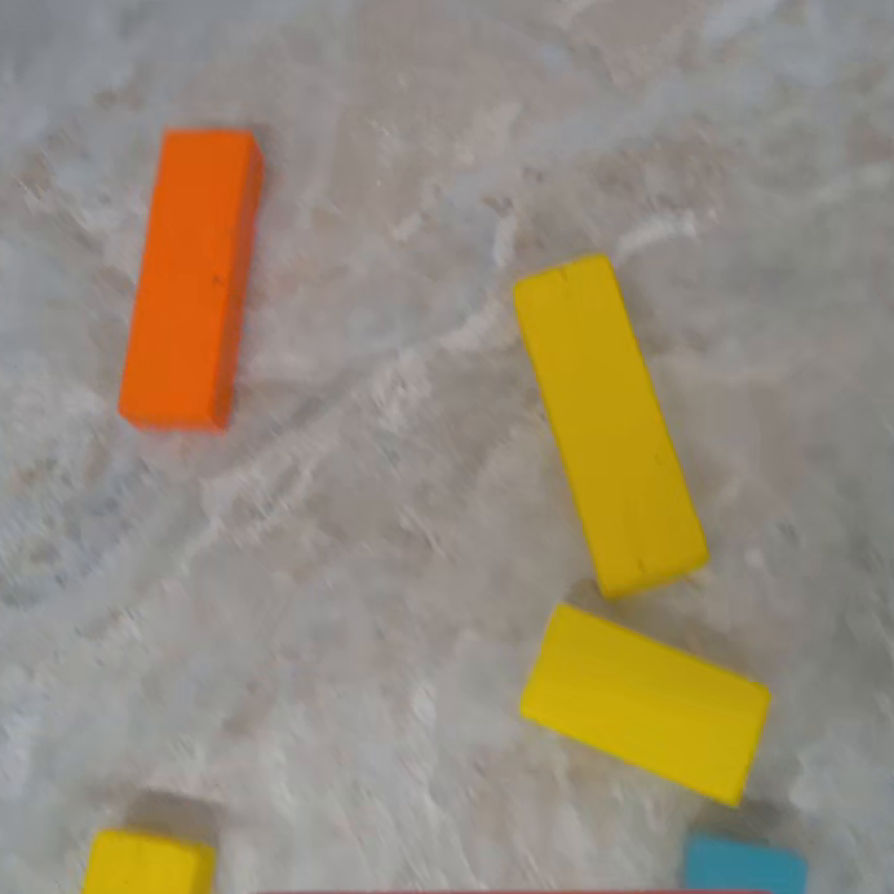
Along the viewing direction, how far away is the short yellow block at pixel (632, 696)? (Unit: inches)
Maybe 9.2 in.
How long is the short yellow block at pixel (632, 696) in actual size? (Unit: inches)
close to 2.4 in
